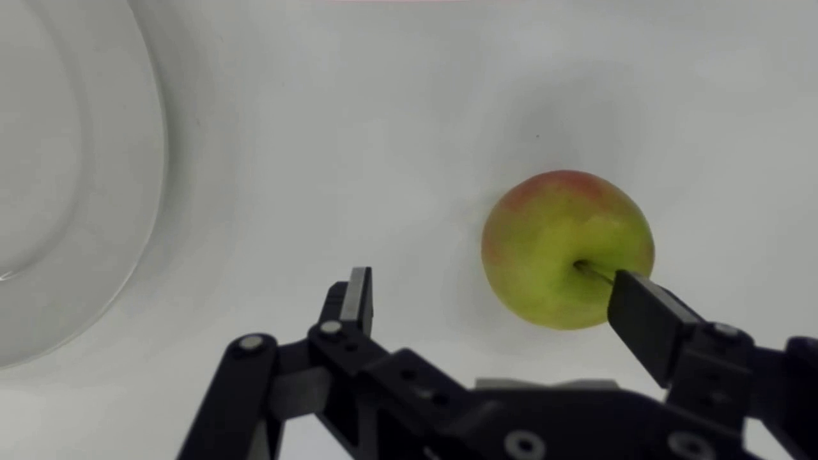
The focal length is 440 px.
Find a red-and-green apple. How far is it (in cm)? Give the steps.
Pixel: (556, 236)
Endpoints: (507, 307), (620, 189)
Span in pixels = √((620 − 507)² + (307 − 189)²) = 163 px
Physical span ≈ 6.5 cm
Depth = focal length × physical span / span in pixels = 440 × 6.5 / 163 = 17.5 cm
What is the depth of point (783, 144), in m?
0.223
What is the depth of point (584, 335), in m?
0.253
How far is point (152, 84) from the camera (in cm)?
18.9
